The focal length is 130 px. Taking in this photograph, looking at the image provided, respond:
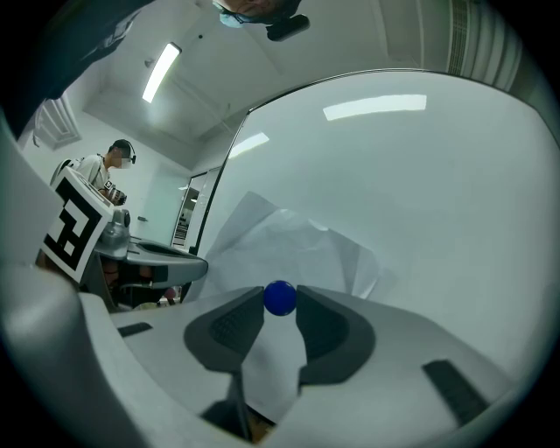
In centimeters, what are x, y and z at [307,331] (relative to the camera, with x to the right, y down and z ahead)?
(2.2, 8.7, 8.6)

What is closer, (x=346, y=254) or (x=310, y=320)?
(x=310, y=320)

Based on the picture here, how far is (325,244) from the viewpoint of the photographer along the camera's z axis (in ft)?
0.585

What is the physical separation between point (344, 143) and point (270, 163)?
0.166m

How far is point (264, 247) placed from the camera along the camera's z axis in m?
0.219

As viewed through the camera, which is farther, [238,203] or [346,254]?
[238,203]

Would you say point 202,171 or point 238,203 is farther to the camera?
point 202,171

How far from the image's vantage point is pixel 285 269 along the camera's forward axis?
191 millimetres

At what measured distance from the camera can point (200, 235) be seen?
0.363 metres

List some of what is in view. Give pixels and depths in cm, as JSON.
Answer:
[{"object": "round blue magnet", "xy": [280, 298], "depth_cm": 10.5}, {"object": "paper", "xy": [289, 246], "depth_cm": 20.1}]

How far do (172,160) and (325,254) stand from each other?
4.506m

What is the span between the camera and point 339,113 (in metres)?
0.239

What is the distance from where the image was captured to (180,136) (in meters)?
2.944

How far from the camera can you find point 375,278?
13.3 centimetres

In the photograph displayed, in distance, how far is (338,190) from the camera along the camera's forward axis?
0.193 metres

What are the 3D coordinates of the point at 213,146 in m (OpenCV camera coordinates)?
(-1.864, -2.102, 3.166)

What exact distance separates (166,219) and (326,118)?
423.3 cm

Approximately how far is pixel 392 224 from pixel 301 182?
0.161 m
